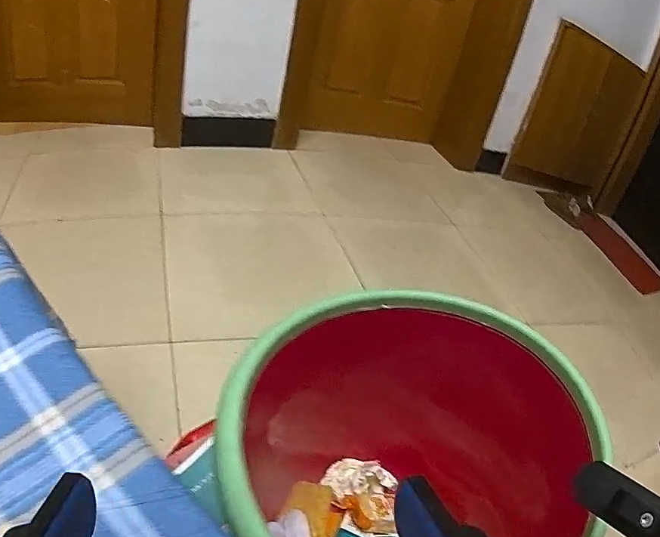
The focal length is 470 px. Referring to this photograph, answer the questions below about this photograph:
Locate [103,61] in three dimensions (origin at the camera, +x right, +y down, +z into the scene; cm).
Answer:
(-83.1, -85.9, 155.1)

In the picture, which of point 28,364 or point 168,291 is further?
point 168,291

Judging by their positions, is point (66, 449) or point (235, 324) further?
point (235, 324)

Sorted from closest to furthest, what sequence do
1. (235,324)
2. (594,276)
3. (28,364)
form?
(28,364) < (235,324) < (594,276)

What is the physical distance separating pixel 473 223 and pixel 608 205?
1.296 meters

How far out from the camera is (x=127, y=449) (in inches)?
6.64

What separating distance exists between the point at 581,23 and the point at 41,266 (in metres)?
2.359

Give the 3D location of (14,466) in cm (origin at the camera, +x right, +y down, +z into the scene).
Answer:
(-12.9, 7.8, 14.6)

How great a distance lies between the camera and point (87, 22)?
1440 mm

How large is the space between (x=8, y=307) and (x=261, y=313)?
839 millimetres

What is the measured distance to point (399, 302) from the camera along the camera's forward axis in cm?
33.2

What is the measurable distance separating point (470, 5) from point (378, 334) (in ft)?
6.736

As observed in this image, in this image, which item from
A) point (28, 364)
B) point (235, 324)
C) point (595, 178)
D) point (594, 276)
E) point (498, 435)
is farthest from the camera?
point (595, 178)

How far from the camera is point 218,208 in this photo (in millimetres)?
1351

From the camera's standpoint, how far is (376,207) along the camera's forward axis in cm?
158.5

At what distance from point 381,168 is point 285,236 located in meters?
0.717

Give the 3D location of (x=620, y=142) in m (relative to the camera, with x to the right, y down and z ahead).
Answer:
(1.624, -0.766, 2.158)

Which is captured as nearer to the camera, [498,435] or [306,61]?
[498,435]

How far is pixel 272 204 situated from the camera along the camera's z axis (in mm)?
1432

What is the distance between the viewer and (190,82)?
58.98 inches

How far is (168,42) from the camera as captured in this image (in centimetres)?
138.7

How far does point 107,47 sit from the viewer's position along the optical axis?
1.518 meters

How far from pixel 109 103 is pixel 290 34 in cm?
76.9
